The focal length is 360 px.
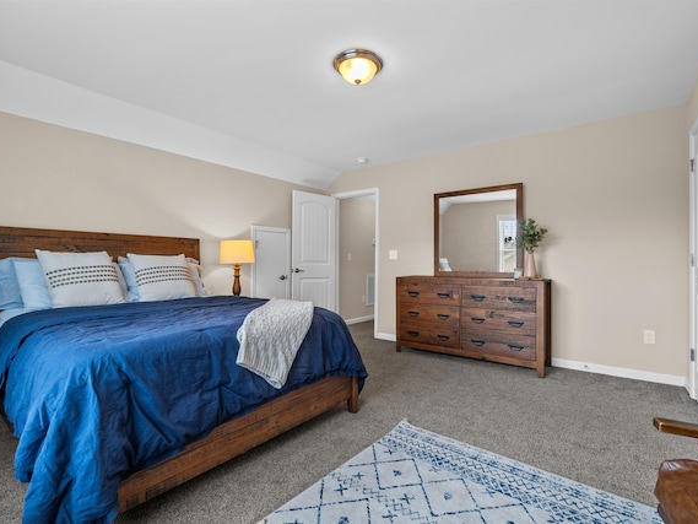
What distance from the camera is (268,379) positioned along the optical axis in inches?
74.2

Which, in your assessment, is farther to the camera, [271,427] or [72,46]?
[72,46]

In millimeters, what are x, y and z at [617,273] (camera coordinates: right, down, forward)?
(2428, 100, 3184)

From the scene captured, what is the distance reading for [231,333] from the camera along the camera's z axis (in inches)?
71.6

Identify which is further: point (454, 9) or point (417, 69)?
point (417, 69)

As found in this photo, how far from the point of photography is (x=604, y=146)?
10.6ft

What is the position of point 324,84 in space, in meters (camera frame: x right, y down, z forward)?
(-0.18, -1.32, 2.69)

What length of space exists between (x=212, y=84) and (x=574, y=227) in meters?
3.40

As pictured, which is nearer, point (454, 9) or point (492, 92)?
point (454, 9)

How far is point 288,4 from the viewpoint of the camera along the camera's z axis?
188 cm

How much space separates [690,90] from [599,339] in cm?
213

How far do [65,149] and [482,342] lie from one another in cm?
401

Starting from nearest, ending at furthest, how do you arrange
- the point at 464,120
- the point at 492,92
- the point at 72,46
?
the point at 72,46 < the point at 492,92 < the point at 464,120

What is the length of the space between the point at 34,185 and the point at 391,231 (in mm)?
3523

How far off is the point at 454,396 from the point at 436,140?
262 centimetres

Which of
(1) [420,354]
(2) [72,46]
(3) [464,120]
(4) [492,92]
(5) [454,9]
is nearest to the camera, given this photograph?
(5) [454,9]

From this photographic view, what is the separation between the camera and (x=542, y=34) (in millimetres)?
2069

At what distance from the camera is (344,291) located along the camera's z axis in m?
5.74

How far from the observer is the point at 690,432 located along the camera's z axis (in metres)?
0.98

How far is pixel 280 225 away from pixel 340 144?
1.35 metres

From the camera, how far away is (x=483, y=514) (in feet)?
4.76

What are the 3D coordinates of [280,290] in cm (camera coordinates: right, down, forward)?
(-88, 36, 472)

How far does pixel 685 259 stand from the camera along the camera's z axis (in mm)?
2897
